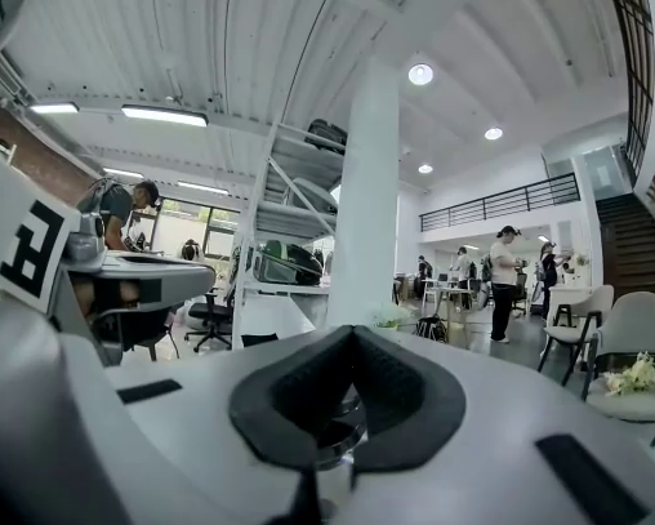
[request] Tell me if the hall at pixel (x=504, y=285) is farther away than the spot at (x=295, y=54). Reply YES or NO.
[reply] YES
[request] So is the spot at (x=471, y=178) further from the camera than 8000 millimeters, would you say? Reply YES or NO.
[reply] NO
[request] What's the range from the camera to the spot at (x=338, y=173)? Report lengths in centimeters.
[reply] 136.9 centimeters
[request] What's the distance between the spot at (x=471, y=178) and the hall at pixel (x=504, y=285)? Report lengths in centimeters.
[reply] 511.1 centimeters
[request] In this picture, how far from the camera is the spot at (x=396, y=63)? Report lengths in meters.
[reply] 0.930 meters
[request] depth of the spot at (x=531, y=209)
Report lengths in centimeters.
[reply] 340.9 centimeters
